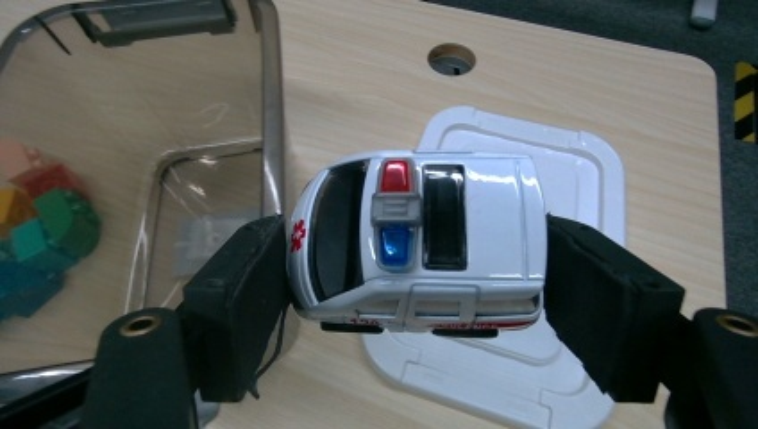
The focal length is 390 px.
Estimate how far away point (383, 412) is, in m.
0.25
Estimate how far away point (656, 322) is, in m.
0.07
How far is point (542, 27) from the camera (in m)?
0.42
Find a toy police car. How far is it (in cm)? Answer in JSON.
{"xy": [417, 258], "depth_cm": 7.9}
